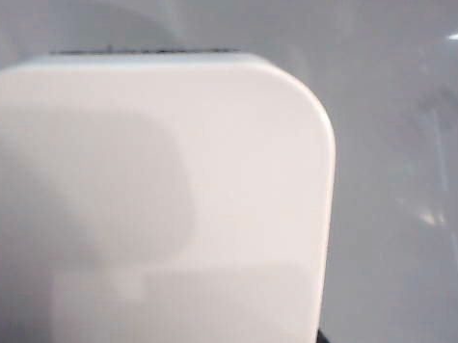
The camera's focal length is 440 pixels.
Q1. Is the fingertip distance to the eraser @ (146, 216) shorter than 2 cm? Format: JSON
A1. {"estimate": false}

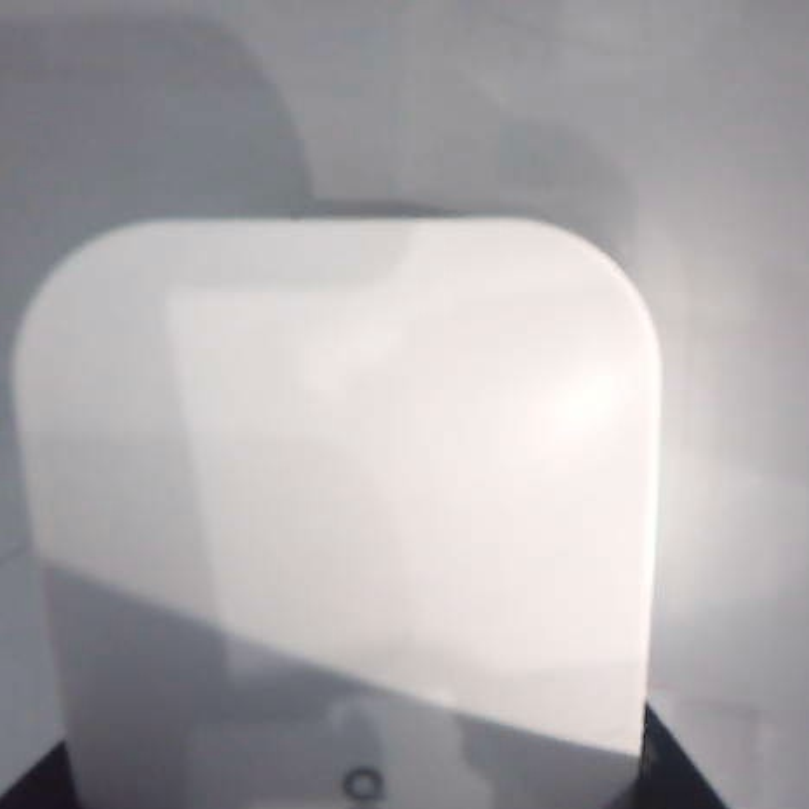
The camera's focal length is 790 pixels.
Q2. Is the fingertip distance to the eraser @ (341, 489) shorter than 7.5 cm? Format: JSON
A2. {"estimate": true}

